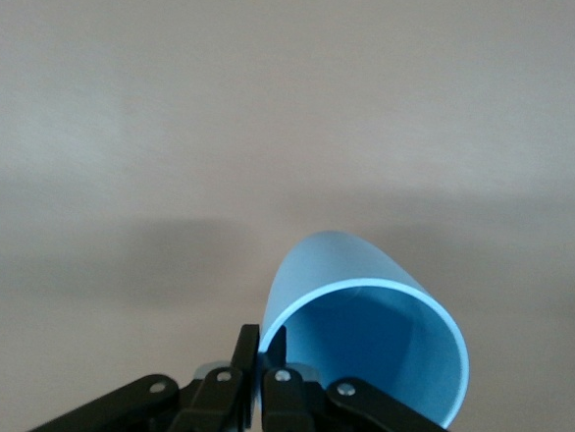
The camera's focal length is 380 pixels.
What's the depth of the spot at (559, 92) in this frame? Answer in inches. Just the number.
15.3
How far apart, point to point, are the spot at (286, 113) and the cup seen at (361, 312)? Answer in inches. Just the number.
8.4
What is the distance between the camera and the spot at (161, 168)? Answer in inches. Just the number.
14.2
